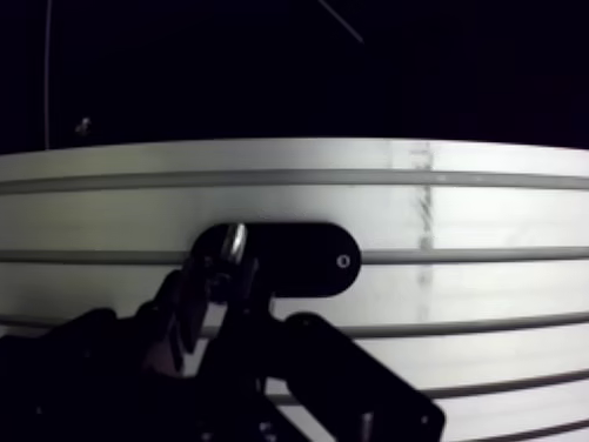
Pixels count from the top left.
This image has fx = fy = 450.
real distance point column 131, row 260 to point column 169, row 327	17.4cm
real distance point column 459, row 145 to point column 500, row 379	17.0cm
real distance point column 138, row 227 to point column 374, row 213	15.1cm
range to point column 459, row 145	27.0cm
